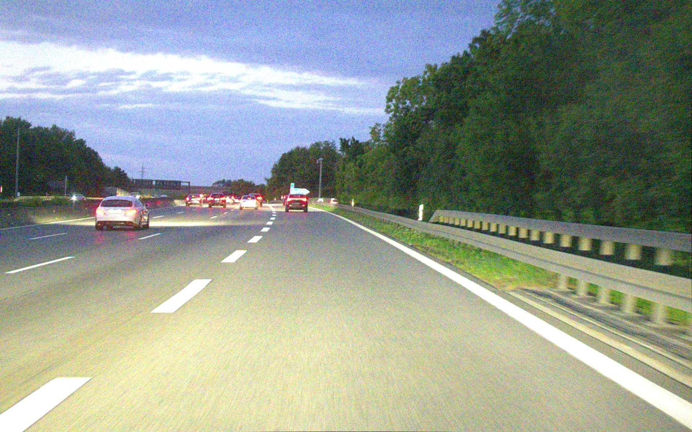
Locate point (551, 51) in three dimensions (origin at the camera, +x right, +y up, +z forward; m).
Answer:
(6.06, 4.63, 35.95)

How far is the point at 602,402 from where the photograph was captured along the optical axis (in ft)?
30.2

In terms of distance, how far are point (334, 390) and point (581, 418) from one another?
2098 mm

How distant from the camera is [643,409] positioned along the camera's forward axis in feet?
28.9

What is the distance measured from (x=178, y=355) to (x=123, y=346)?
96 cm

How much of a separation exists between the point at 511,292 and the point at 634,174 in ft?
46.0

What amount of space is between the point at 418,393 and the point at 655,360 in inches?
107

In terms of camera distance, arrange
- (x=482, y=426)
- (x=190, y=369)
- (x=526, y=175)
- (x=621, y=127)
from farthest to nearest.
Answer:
(x=526, y=175)
(x=621, y=127)
(x=190, y=369)
(x=482, y=426)

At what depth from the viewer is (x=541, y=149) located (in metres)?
35.1

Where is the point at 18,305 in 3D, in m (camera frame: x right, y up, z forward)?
(-4.39, -1.27, 16.70)

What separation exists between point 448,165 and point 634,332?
48137mm

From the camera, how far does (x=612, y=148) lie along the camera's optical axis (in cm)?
3186

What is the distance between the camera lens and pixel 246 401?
30.0ft

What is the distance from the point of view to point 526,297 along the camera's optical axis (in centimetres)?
1832

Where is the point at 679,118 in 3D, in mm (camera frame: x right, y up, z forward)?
(6217, 1709, 22889)

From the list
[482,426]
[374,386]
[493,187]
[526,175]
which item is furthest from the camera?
[493,187]

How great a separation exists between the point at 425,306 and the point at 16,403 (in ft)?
29.1

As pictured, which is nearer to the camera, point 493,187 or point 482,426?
point 482,426

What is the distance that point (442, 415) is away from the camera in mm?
8630

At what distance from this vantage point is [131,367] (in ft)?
35.9

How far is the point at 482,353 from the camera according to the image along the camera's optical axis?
12170mm

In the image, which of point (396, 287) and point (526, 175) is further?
point (526, 175)

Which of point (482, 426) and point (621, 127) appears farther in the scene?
point (621, 127)
